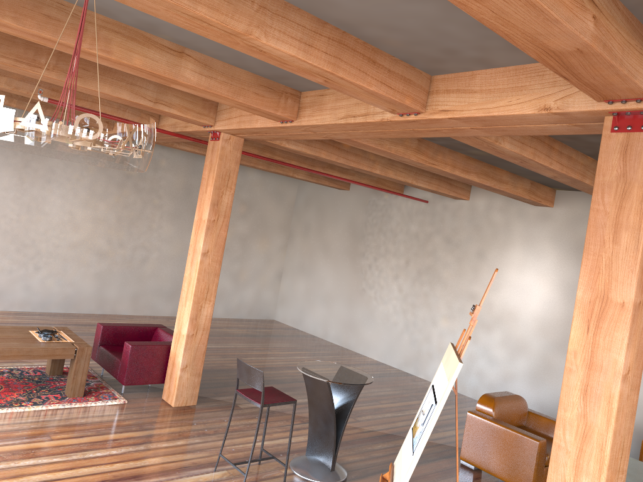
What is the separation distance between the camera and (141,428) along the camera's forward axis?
5.39 m

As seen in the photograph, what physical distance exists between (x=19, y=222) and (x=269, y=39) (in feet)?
25.7

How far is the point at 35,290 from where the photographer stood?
9.42m

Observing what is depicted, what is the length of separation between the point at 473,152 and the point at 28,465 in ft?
17.3

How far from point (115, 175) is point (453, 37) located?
831cm

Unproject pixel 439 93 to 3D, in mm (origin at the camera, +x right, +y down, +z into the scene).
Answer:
(816, -842, 3833)

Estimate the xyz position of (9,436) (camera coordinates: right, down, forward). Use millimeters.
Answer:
(-2664, 1887, 4743)

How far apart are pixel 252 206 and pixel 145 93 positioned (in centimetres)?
663

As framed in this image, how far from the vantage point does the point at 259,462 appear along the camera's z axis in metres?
5.04

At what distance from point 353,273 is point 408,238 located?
4.98ft

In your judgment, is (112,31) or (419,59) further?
(112,31)

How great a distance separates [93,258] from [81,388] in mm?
4542

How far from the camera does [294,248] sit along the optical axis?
1263 centimetres

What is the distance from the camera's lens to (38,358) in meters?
5.57

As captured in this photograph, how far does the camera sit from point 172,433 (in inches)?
213

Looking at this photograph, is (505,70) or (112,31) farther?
(112,31)

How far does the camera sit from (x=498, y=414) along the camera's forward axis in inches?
233

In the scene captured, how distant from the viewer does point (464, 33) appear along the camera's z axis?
306 cm

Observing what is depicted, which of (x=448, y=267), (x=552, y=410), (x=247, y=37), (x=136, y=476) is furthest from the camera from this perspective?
(x=448, y=267)

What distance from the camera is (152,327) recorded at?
717 centimetres

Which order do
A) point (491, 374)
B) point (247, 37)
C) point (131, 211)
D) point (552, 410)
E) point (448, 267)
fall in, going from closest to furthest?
point (247, 37) < point (552, 410) < point (491, 374) < point (448, 267) < point (131, 211)

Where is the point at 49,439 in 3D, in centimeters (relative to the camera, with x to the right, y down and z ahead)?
(-235, 194, 482)

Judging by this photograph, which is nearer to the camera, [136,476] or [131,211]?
[136,476]
